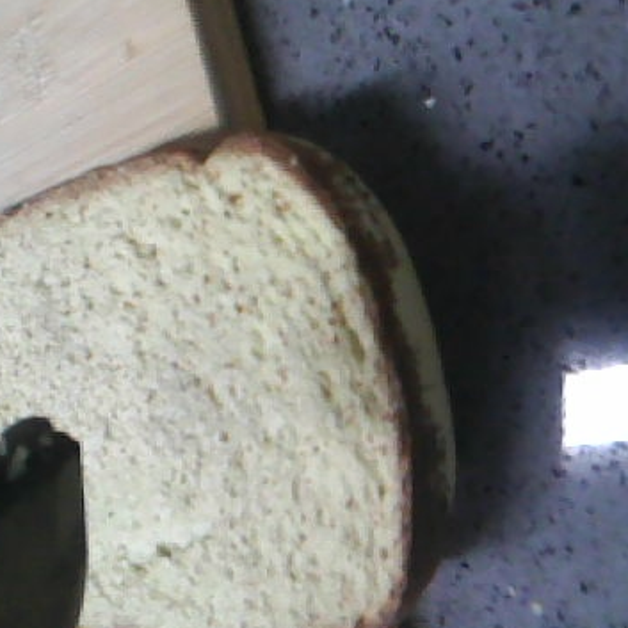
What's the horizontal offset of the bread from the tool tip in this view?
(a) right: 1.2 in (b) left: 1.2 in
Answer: (b) left: 1.2 in
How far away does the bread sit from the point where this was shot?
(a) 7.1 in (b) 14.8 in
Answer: (a) 7.1 in
